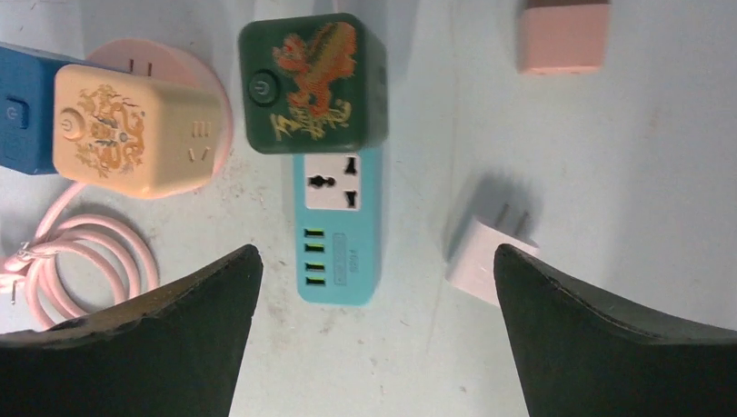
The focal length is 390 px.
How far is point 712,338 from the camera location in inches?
2.39

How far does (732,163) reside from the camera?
8.50 inches

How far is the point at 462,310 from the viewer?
0.26 m

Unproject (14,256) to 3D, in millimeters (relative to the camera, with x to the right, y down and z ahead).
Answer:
(-268, 36, 299)

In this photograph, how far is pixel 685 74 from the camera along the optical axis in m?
0.21

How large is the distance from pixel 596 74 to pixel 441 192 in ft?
0.37

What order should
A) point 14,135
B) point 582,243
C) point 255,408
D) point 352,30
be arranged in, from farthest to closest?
point 255,408 → point 582,243 → point 14,135 → point 352,30

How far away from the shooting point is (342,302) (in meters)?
0.24

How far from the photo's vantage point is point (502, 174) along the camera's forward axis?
24.1 cm

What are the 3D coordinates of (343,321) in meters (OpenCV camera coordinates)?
(-0.018, 0.081, 0.281)

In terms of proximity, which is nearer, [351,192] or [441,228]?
[351,192]

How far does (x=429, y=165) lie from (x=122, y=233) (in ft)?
0.76

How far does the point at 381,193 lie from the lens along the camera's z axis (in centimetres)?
25.6

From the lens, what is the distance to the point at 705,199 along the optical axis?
0.22m

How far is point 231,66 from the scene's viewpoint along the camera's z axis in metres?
0.26

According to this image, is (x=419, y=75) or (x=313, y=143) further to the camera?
(x=419, y=75)

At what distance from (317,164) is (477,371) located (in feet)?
0.58

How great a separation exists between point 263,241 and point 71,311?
0.18m

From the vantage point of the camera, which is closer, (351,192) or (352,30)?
(352,30)

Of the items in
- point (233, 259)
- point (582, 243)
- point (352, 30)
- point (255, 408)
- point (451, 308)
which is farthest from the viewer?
point (255, 408)

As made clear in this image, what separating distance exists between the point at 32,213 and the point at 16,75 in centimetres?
17.2

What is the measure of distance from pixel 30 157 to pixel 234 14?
14.1 centimetres

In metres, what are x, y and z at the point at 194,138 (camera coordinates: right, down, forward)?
(-0.094, -0.038, 0.214)
